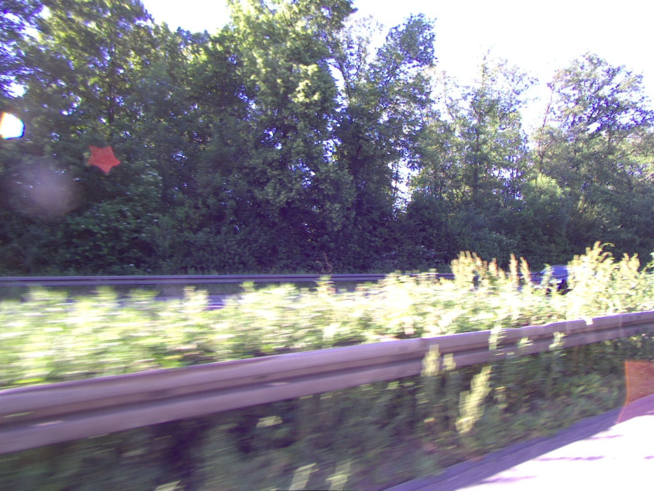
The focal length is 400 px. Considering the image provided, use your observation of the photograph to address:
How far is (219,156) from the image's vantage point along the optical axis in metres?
20.4

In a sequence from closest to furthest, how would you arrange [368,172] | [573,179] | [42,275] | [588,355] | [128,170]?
[588,355] → [42,275] → [128,170] → [368,172] → [573,179]

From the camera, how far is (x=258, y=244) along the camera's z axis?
20.7 metres

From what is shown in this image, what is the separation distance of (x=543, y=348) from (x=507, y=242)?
29656 millimetres

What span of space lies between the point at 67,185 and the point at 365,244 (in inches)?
608

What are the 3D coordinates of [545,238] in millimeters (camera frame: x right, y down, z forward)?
(18546, -530, 34843)

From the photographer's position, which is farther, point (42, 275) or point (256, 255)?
point (256, 255)

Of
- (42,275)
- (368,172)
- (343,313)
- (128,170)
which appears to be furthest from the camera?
(368,172)

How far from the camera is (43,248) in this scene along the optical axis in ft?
51.6

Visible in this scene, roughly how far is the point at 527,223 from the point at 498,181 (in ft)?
61.2

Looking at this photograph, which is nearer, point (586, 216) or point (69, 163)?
point (69, 163)

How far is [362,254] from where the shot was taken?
25212 mm

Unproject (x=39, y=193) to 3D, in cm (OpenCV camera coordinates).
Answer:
(-1159, -200, 1579)

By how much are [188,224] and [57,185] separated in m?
5.54

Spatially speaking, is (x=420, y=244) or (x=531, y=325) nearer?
(x=531, y=325)

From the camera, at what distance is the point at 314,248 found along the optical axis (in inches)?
887

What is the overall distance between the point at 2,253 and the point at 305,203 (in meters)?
13.8

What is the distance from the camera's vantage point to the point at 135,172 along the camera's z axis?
1871cm

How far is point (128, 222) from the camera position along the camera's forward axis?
1739 centimetres

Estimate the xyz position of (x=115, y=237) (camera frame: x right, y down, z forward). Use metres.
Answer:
(-9.21, -0.32, 17.19)

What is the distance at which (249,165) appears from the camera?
2140 cm

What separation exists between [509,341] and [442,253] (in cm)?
2526

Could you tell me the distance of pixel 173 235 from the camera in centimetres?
1834
